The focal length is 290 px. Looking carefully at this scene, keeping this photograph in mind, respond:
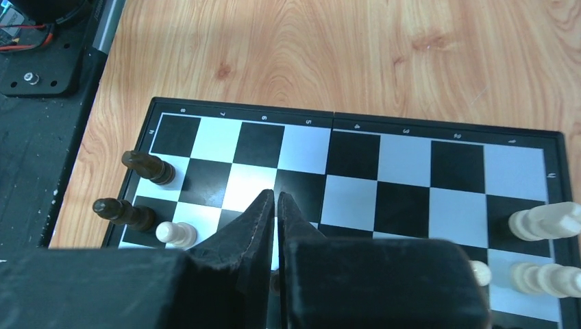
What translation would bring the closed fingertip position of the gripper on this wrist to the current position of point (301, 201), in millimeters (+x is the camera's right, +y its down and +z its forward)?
(14, 7, 38)

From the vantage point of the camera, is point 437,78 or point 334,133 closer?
point 334,133

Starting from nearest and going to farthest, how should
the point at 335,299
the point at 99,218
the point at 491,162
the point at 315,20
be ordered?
the point at 335,299, the point at 491,162, the point at 99,218, the point at 315,20

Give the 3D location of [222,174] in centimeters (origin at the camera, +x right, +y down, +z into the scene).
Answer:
(-4.4, 0.8, 20.0)

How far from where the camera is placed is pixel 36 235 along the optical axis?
0.726ft

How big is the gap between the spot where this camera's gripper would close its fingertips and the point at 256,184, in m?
0.048

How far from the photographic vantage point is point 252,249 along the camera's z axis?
8.1cm

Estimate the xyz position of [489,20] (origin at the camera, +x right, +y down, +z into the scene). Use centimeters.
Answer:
(15.9, -11.2, 23.0)

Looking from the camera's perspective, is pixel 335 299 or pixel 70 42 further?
pixel 70 42

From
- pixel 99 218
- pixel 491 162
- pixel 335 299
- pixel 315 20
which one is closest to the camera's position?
pixel 335 299

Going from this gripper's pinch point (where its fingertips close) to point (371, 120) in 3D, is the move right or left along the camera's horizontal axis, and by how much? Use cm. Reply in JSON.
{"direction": "right", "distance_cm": 6.2}

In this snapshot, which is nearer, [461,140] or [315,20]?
[461,140]

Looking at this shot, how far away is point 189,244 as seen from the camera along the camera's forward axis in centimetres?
18.3

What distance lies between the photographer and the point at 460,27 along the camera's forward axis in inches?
9.12

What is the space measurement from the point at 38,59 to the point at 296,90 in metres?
0.242

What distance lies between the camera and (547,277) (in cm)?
13.4

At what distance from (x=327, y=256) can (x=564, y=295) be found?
158 millimetres

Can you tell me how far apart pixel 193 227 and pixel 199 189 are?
0.025 metres

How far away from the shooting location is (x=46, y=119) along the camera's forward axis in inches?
10.04

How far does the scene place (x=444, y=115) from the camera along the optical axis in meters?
0.210

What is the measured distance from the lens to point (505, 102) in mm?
207

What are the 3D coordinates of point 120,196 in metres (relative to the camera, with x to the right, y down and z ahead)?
(-0.117, 0.023, 0.204)

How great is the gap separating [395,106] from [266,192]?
0.427ft

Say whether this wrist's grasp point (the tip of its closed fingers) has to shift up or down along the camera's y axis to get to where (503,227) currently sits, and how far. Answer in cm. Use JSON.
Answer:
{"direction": "down", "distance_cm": 1.9}

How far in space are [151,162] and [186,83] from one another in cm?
9.3

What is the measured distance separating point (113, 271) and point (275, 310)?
0.509 feet

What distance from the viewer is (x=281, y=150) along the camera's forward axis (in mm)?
200
